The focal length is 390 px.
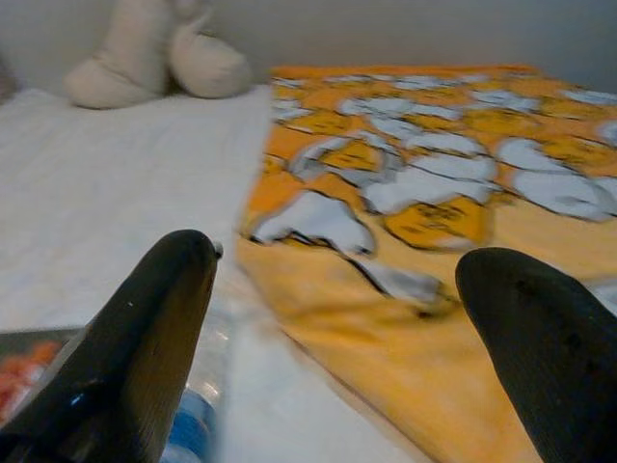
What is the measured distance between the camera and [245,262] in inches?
15.99

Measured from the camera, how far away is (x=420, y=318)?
12.07 inches

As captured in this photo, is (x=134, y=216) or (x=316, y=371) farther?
(x=134, y=216)

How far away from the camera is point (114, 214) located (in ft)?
1.768

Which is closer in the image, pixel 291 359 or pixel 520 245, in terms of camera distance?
pixel 291 359

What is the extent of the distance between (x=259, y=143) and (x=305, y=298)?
0.477 m

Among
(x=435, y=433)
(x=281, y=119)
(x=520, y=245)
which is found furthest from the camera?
(x=281, y=119)

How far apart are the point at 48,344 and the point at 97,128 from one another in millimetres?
669

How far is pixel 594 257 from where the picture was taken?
0.400 m

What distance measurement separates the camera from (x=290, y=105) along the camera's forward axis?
3.061ft

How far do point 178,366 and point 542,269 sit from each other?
7.6cm

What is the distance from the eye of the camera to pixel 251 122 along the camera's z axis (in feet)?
2.774

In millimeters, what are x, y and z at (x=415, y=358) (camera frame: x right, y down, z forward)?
(76, 90, 282)

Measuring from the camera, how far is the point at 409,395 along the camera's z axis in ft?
0.865

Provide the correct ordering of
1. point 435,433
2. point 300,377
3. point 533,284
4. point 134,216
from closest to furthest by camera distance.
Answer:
point 533,284 < point 435,433 < point 300,377 < point 134,216

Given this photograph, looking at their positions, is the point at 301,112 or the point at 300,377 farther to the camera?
the point at 301,112

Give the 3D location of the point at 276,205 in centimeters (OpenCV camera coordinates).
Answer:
(-4.0, -3.2, 50.5)

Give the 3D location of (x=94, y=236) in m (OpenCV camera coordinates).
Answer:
(-0.263, 0.006, 0.491)

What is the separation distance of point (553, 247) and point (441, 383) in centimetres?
24.5

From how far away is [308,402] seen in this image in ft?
0.924

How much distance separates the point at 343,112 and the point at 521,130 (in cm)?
35.0

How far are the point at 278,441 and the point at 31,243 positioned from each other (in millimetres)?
405

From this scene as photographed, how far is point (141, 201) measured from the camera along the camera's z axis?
22.44 inches
